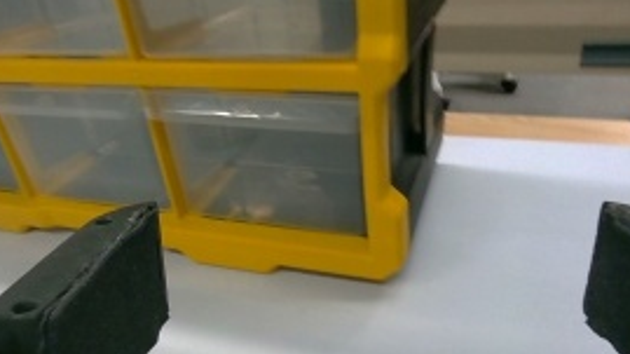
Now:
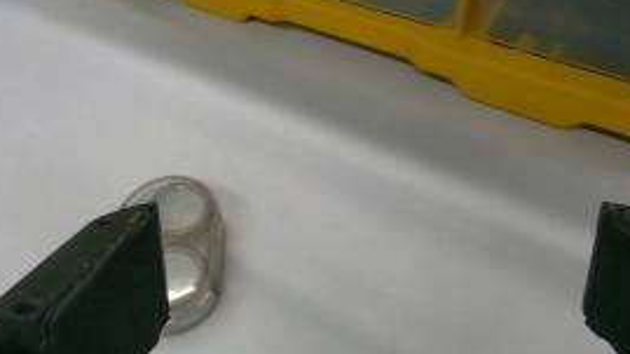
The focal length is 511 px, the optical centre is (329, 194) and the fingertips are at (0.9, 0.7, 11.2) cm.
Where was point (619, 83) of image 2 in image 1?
[293, 231]
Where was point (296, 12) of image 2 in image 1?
[61, 218]
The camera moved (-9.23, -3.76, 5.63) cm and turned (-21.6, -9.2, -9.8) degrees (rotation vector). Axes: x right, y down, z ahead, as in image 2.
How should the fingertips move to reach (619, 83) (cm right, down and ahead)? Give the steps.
In image 1: (293, 231)
Lens distortion: small
Corrected for the turn = (293, 231) rotated by (21.6, 9.2, 9.8) degrees = (387, 34)
Parallax in x = 387 - 619 = -232 px
Pixels from centre = 387 - 329 = 58 px
Depth = (focal length * move right - pixels from centre * move ahead) / parallax = (511 * (-9.23) - 58 * 5.63) / (-232) = (-4716.53 - 326.54) / (-232) = -5043.07 / (-232) = 21.7 cm
Right of the camera = (x - centre x) * depth / focal length = (619 - 329) * 21.7 / 511 = 12.3 cm
Down from the camera = (y - centre y) * depth / focal length = (83 - 194) * 21.7 / 511 = -4.7 cm
From the fingertips = (right, down, depth) - fingertips = (12.3, -4.7, 21.7) - (0.9, 0.7, 11.2) = (11.4, -5.4, 10.5) cm
Would the fingertips close on that exact spot? no
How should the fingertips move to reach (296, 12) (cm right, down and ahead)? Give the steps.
In image 1: (61, 218)
Lens distortion: small
Corrected for the turn = (61, 218) rotated by (21.6, 9.2, 9.8) degrees = (161, -16)
Parallax in x = 161 - 296 = -135 px
Pixels from centre = 161 - 329 = -168 px
Depth = (focal length * move right - pixels from centre * move ahead) / parallax = (511 * (-9.23) - (-168) * 5.63) / (-135) = (-4716.53 - (-945.84)) / (-135) = -3770.69 / (-135) = 27.9 cm
Right of the camera = (x - centre x) * depth / focal length = (296 - 329) * 27.9 / 511 = -1.8 cm
Down from the camera = (y - centre y) * depth / focal length = (12 - 194) * 27.9 / 511 = -9.9 cm
From the fingertips = (right, down, depth) - fingertips = (-1.8, -9.9, 27.9) - (0.9, 0.7, 11.2) = (-2.7, -10.6, 16.7) cm
Would the fingertips close on that exact spot? no
